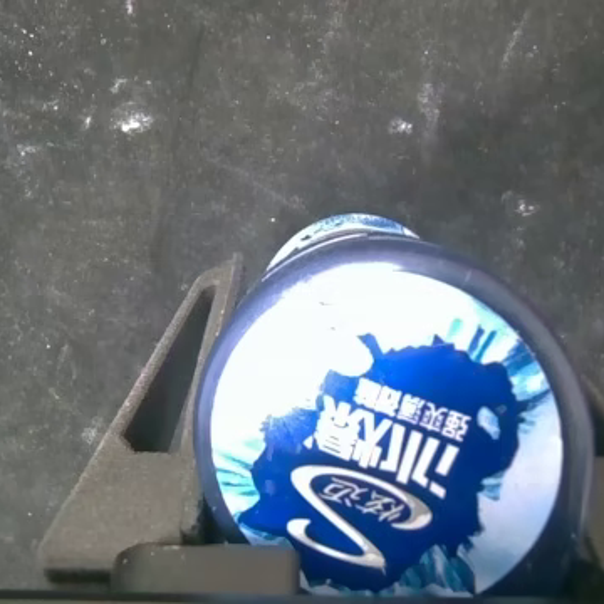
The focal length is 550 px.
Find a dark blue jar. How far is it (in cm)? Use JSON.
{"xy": [396, 430], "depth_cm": 6.4}
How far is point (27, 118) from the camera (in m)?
0.14
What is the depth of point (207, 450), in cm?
6.7
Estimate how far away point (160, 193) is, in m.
0.14
